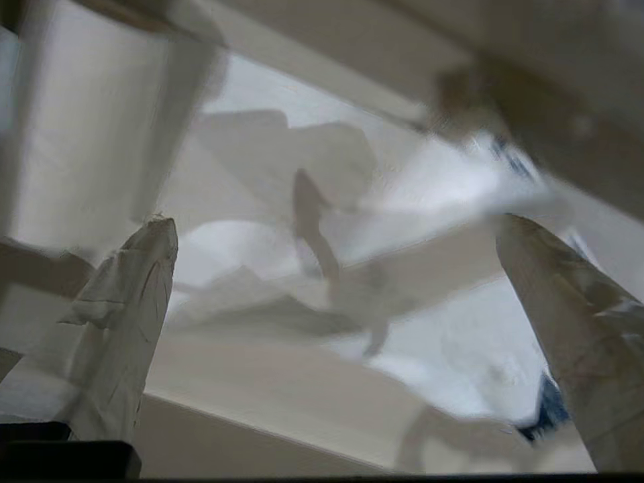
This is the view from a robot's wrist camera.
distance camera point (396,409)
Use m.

0.304 meters.

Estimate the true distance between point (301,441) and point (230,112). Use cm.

23.0 centimeters.

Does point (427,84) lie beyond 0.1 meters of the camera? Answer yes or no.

Yes.

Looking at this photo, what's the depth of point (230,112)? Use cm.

20.0 centimeters.

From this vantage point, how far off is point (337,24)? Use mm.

188 millimeters.

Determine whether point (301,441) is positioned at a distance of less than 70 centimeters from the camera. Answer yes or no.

Yes.

